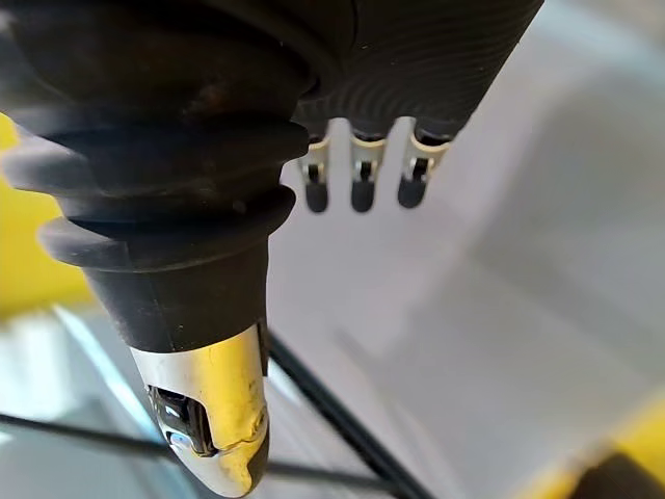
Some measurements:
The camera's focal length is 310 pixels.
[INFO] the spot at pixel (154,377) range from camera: 7.4 centimetres
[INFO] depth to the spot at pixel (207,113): 5.0 centimetres
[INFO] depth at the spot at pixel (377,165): 15.5 centimetres
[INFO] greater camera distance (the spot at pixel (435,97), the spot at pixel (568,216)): the spot at pixel (568,216)
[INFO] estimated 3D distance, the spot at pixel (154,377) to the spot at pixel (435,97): 9.7 centimetres
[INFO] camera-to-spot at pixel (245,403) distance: 8.5 centimetres
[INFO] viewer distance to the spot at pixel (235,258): 6.4 centimetres
